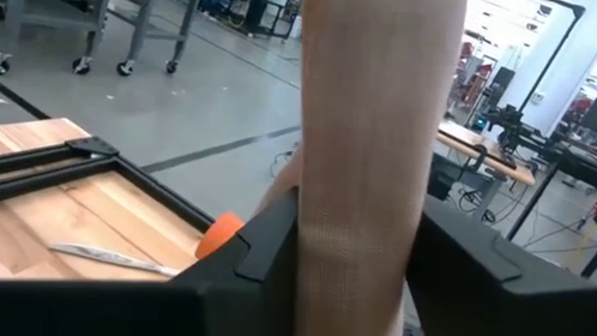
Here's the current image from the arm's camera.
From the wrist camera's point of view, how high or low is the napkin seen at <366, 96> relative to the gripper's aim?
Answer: up by 3.8 centimetres
